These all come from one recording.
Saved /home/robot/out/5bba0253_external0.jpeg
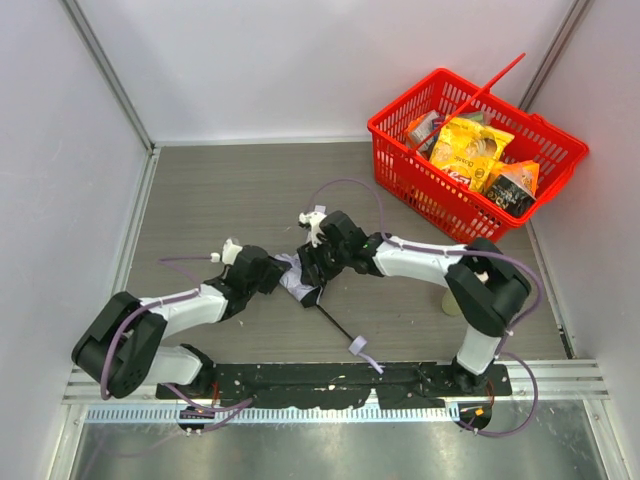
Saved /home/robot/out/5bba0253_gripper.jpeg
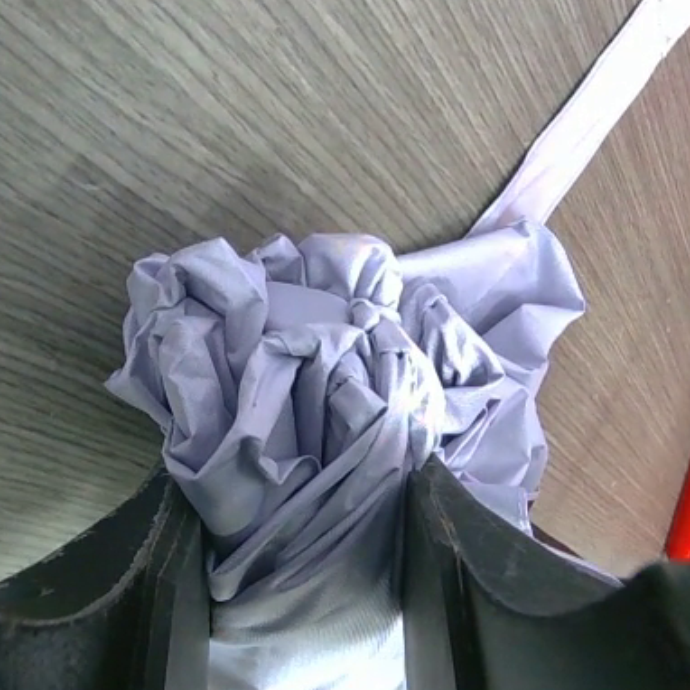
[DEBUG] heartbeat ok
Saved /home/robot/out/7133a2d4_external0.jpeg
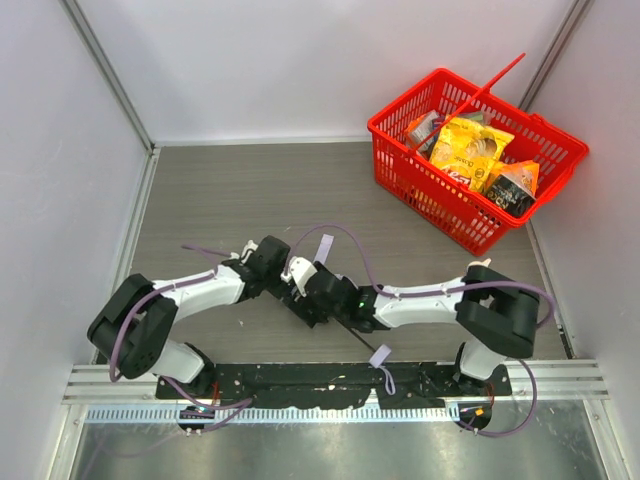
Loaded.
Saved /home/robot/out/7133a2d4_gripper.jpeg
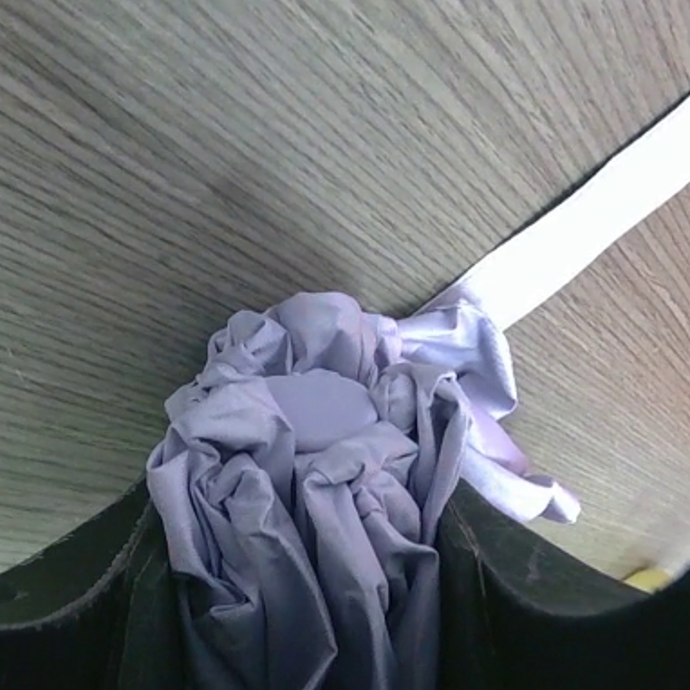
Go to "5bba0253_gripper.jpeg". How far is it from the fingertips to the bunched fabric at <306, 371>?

3.3 cm

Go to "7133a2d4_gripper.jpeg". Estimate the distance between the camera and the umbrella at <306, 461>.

10.5 cm

